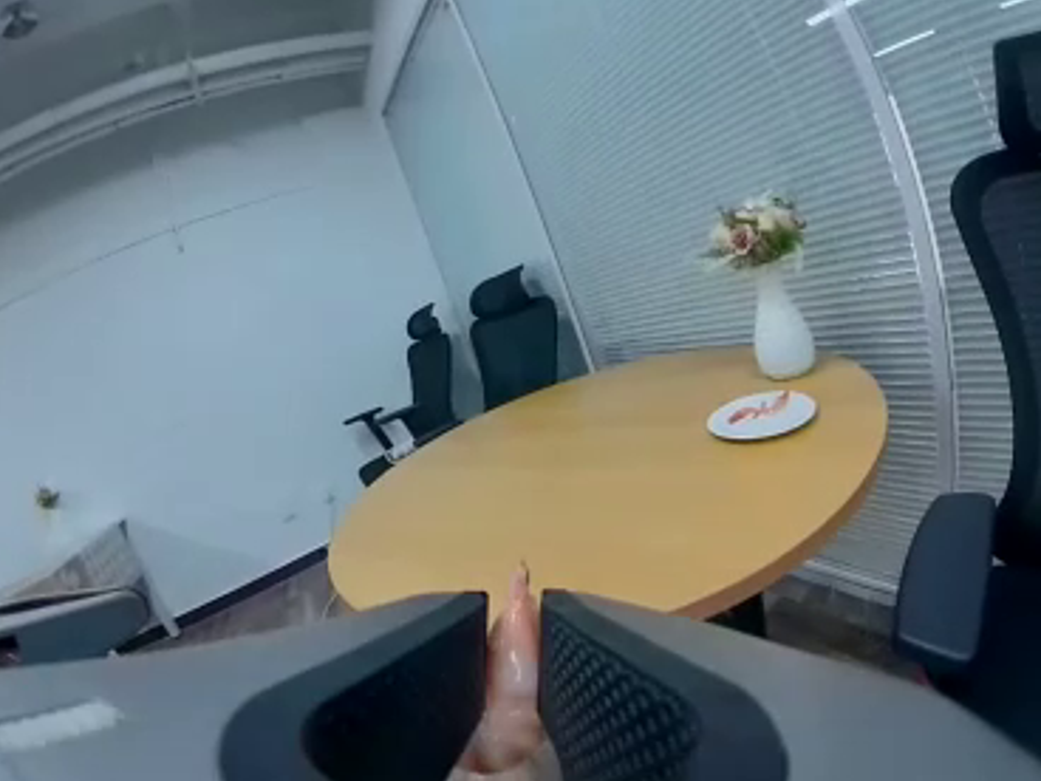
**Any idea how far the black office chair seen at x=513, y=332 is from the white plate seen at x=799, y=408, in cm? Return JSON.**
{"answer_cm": 127.5}

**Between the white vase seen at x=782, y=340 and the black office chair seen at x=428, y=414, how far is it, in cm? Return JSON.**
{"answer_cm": 192.2}

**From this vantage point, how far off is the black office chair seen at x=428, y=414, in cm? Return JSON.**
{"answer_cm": 231.7}

